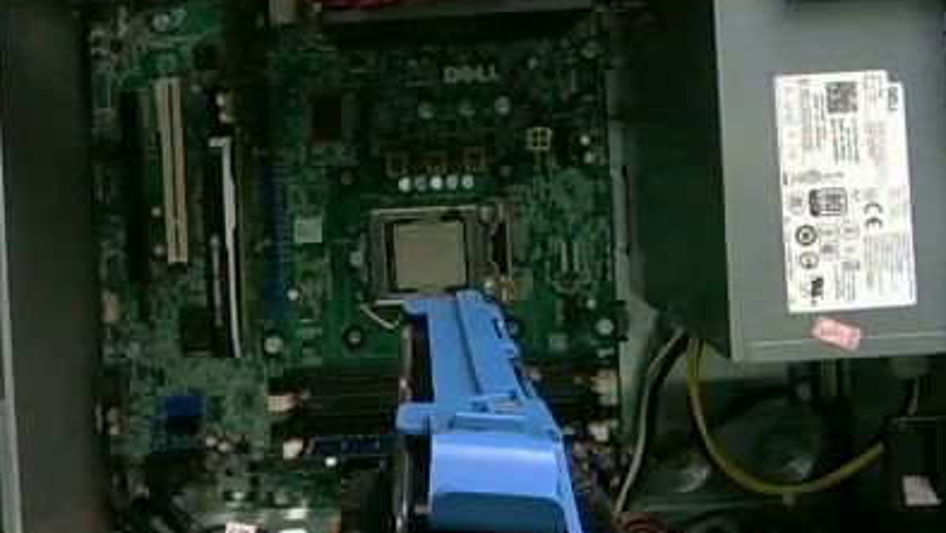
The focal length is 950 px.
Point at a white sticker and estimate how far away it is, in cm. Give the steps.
Location: (841, 121)
Opposite edges: (838, 72), (852, 307)
Span in the image = sqrt((852 - 838)^2 + (307 - 72)^2) = 235 px
Real span ≈ 7.7 cm
Depth = focal length * real span / span in the image = 950 * 7.7 / 235 = 31.1 cm
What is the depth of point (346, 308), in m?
0.448
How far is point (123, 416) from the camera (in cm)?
44.6
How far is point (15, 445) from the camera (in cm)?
29.8
